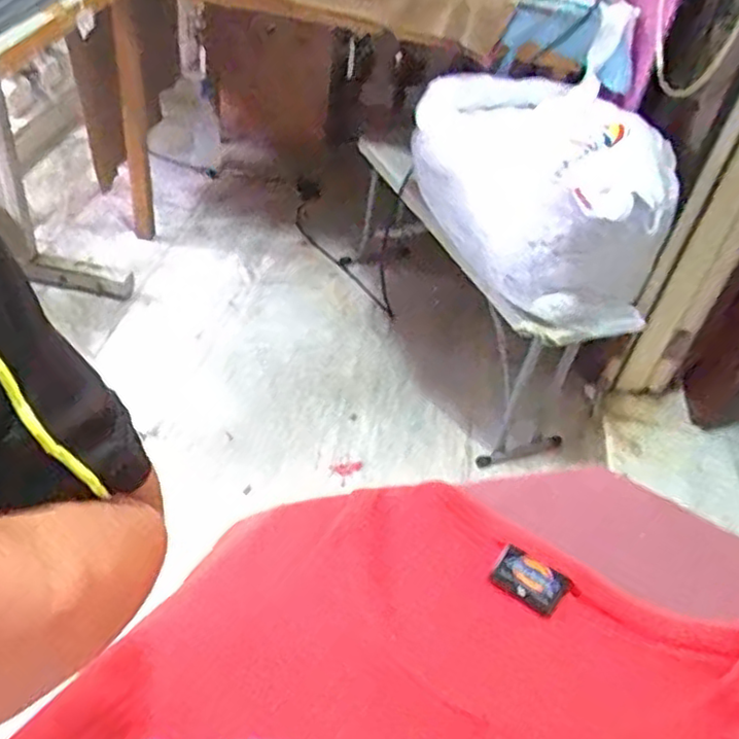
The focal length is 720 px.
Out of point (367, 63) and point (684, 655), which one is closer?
point (684, 655)

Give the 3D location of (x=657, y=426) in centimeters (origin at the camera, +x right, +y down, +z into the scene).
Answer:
(69.3, 13.8, 172.6)

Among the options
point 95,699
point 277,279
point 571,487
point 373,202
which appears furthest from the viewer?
point 277,279

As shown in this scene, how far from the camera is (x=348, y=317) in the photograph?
1854mm

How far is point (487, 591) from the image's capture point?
404mm

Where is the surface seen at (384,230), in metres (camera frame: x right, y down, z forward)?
(0.037, -0.348, 1.786)

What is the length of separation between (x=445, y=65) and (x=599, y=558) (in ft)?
4.937

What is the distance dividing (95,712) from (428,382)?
1.453 metres

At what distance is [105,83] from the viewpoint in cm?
173.1

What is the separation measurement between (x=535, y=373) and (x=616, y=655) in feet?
3.606

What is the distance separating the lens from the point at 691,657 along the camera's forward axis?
0.382 metres

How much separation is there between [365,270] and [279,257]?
38.2 cm

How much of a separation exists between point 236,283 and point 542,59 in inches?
36.85

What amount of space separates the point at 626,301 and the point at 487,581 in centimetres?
104.3

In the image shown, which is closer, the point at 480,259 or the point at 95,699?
the point at 95,699

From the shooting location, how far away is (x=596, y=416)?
67.25 inches

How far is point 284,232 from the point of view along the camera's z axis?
2156 mm

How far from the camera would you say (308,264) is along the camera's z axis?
2051mm

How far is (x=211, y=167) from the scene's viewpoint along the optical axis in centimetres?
234.0

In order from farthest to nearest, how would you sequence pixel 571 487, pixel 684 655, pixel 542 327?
1. pixel 542 327
2. pixel 571 487
3. pixel 684 655

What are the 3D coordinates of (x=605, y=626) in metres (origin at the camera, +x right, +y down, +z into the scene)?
(0.129, 0.141, 0.393)

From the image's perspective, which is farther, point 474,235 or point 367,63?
point 367,63

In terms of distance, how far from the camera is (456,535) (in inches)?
16.77
